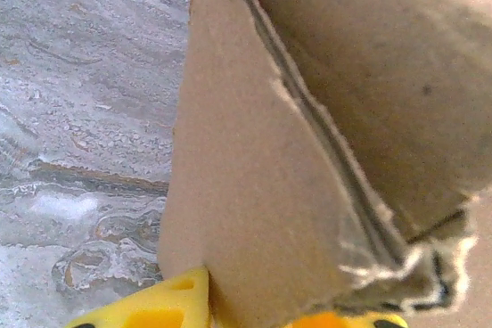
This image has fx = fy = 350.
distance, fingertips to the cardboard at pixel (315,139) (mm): 59
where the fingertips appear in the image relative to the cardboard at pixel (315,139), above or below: below
